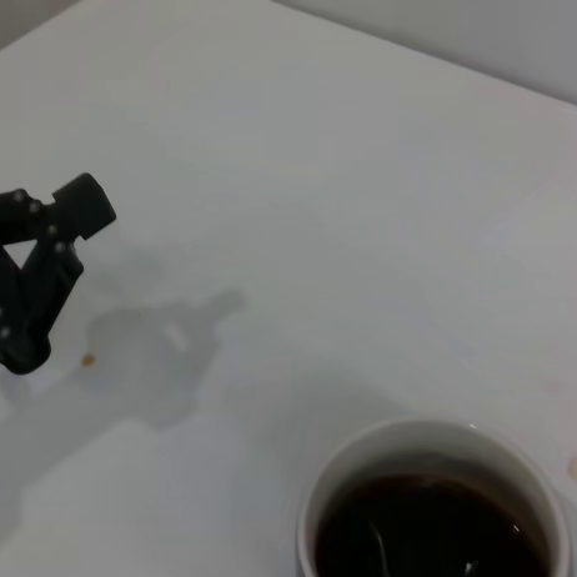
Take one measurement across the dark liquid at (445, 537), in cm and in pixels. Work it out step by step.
Actual size ≈ 8.0 cm
Edges: (317, 537), (527, 537)
Size in the image = 527 - 317 = 210 px
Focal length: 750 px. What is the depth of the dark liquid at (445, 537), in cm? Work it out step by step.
Distance = focal length × actual size / size in the image = 750 × 8.0 / 210 = 28.6 cm
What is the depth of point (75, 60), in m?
0.604
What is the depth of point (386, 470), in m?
0.311
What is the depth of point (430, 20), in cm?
49.4
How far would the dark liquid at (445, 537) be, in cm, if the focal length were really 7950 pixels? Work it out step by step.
Distance = focal length × actual size / size in the image = 7950 × 8.0 / 210 = 302.9 cm
